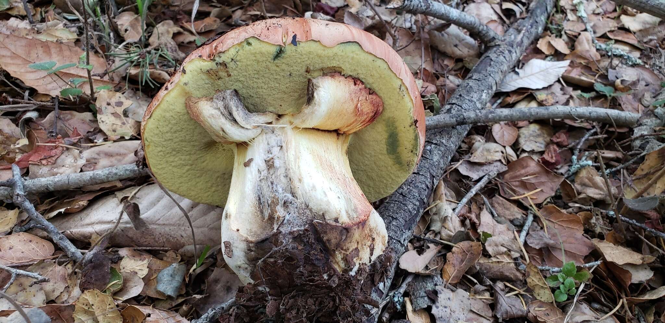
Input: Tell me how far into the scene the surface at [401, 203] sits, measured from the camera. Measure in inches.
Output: 12.1 inches
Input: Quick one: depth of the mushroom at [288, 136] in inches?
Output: 9.8 inches
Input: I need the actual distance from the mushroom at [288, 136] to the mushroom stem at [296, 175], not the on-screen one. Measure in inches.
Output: 0.9 inches
